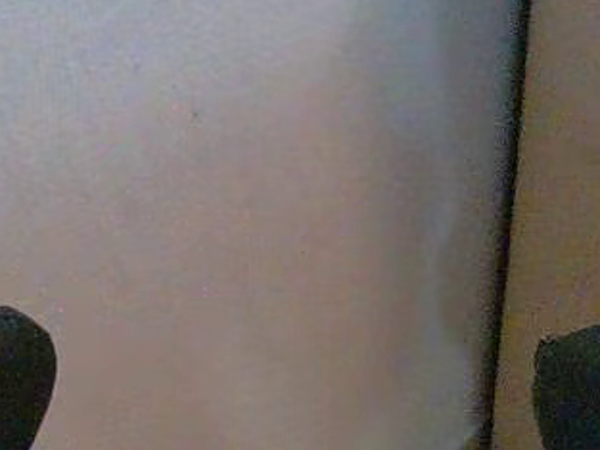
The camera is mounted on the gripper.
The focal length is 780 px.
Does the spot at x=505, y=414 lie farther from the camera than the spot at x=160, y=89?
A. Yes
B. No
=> A
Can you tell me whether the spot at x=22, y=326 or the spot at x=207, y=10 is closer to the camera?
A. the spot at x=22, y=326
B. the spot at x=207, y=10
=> A
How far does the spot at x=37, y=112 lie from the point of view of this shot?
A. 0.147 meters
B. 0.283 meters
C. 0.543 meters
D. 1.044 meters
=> B
